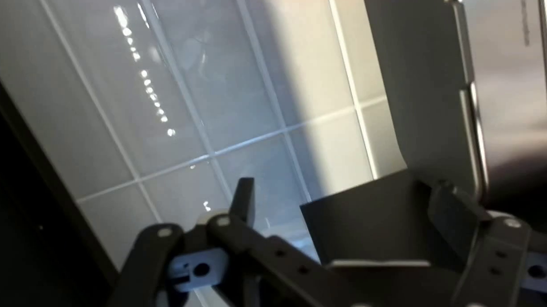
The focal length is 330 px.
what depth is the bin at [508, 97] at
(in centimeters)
Its depth is about 19 cm.
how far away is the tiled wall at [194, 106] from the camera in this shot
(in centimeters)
About 42 cm.
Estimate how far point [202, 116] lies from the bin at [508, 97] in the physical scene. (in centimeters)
I get 33 cm.
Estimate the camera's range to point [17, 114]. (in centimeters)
Approximately 39 cm.
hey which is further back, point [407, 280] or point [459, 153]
It's point [459, 153].
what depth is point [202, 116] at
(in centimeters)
Depth: 42 cm.
